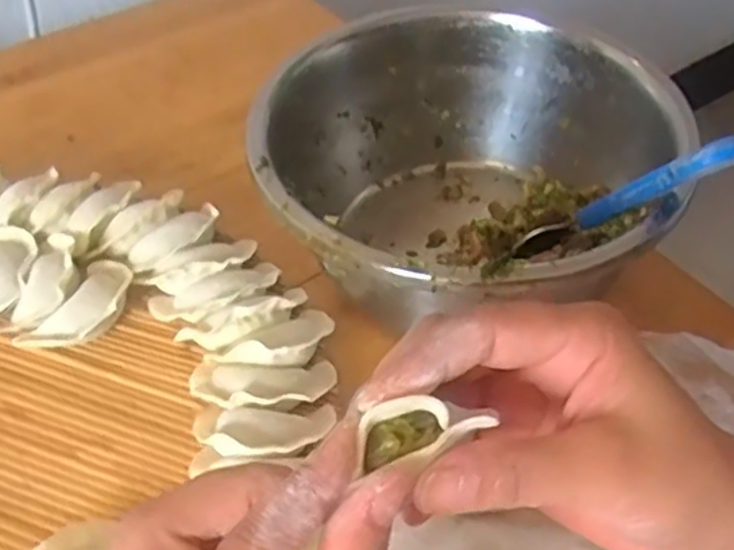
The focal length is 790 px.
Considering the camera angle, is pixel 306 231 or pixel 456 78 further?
pixel 456 78

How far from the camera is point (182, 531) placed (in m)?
0.189

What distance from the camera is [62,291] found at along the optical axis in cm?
41.2

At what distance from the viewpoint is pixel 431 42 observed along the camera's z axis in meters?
0.469

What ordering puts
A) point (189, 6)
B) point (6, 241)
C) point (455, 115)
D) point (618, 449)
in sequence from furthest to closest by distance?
point (189, 6)
point (455, 115)
point (6, 241)
point (618, 449)

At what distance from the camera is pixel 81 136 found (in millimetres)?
555

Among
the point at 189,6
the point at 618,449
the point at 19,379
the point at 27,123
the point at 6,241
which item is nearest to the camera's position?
the point at 618,449

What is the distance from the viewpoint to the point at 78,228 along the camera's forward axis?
0.443m

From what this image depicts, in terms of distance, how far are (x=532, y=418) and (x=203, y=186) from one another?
1.057 feet

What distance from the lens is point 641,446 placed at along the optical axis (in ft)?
0.701

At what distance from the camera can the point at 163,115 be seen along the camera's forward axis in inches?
22.74

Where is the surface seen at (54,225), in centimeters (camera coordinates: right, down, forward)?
(-16.6, -2.5, 44.8)

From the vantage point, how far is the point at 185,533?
0.621 feet

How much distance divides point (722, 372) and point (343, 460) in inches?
9.39

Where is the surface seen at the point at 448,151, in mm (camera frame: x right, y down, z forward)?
(53, -78, 504)

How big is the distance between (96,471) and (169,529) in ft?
0.622

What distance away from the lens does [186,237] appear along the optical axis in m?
0.427

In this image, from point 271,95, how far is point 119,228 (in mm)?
114

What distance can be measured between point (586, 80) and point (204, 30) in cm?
34.5

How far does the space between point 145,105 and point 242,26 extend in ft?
0.432

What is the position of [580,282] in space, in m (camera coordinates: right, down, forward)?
(0.089, 0.003, 0.318)

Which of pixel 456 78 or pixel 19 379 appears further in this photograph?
pixel 456 78

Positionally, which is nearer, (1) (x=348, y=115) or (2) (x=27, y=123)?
(1) (x=348, y=115)
